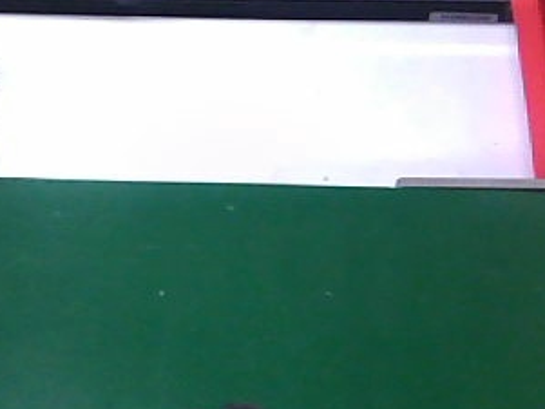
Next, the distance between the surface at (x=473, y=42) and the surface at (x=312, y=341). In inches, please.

My estimate is 9.9 inches.

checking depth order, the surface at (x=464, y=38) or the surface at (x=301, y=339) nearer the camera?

Should be the surface at (x=301, y=339).

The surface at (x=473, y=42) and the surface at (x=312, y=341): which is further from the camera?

The surface at (x=473, y=42) sits farther back.

